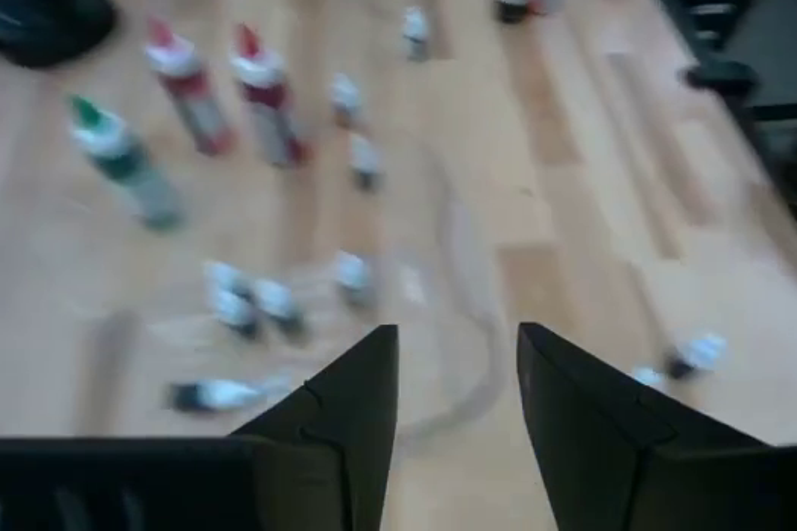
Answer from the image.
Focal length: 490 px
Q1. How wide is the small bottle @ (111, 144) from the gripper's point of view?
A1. 3.1 centimeters or so.

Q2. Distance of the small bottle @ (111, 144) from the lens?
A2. I'd say 31.7 centimeters.

